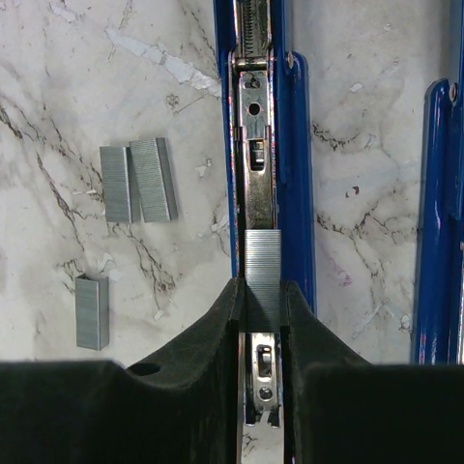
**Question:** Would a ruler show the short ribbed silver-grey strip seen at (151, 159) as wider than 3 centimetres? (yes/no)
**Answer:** No.

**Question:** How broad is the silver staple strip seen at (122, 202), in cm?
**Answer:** About 1.4 centimetres, judging by the image.

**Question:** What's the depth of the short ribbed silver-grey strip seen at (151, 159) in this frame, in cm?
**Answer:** Close to 17.5 centimetres.

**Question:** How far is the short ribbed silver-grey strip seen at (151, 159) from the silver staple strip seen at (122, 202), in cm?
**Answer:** Around 2.3 centimetres, point to point.

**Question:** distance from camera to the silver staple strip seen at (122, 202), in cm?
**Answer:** That's 18.0 centimetres.

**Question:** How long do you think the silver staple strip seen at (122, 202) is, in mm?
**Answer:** About 32 millimetres.

